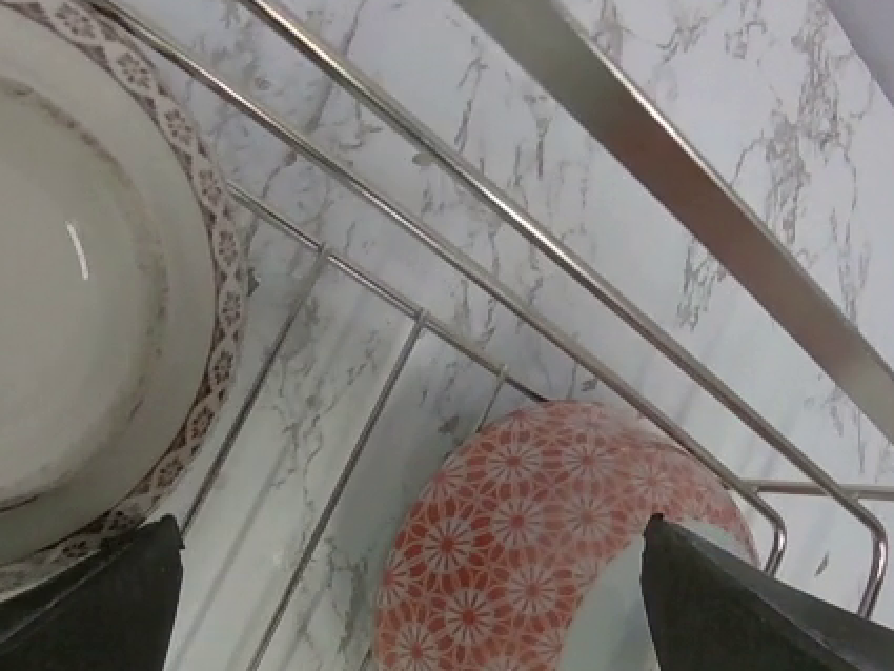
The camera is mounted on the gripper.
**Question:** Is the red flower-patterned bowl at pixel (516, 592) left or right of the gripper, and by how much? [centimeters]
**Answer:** 2.5 cm to the right

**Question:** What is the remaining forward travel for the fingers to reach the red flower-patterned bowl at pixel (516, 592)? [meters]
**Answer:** about 0.012 m

